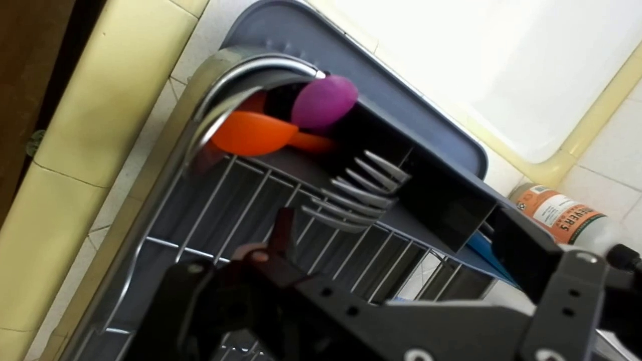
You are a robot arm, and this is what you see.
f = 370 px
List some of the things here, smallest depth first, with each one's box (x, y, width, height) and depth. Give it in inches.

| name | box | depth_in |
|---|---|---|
| orange plastic spoon | [210, 111, 126, 45] | 5.8 |
| purple plastic spoon | [291, 75, 67, 54] | 6.3 |
| silver metal fork | [301, 150, 110, 83] | 7.7 |
| gray plastic tray | [221, 0, 267, 179] | 10.4 |
| metal dish rack | [72, 156, 396, 205] | 12.1 |
| soap bottle | [509, 183, 123, 74] | 17.0 |
| white sink | [330, 0, 312, 163] | 17.9 |

